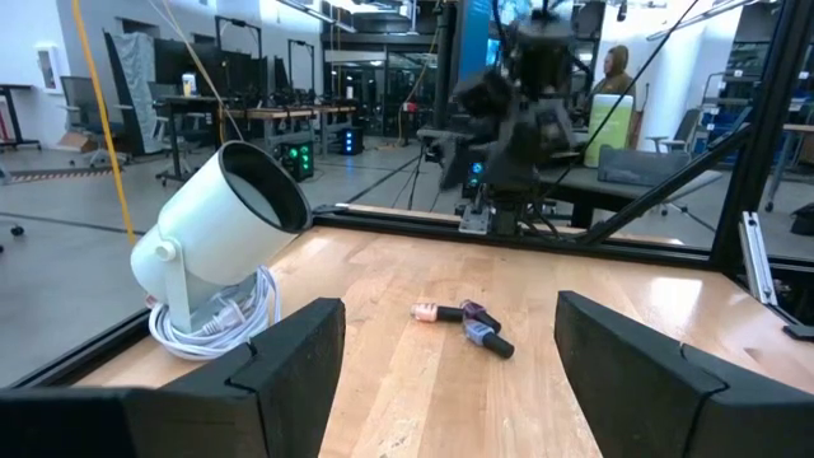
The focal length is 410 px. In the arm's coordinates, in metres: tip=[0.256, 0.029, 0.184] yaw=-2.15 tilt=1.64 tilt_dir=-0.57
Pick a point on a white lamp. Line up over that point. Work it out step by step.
White lamp: pixel (233, 216)
Going straight down, the gripper lands: below the picture
Offset right in the picture ≈ -0.159 m
Offset up in the picture ≈ 0.236 m
Picture right, in the arm's axes = (cos(yaw), sin(yaw)) = (cos(-2.15), sin(-2.15)) = (-0.547, -0.837)
Picture up, in the arm's axes = (-sin(yaw), cos(yaw)) = (0.837, -0.547)
Move = offset right · picture right + offset up · picture up = -0.159 · (-0.547, -0.837) + 0.236 · (0.837, -0.547) = (0.285, 0.004) m
Goal = tip + move = (0.256, 0.029) + (0.285, 0.004) = (0.541, 0.033) m
Length of the move = √(0.285² + 0.004²) = 0.285 m
Lined up before moving (within 0.02 m)? 0.285 ≥ 0.02, so no
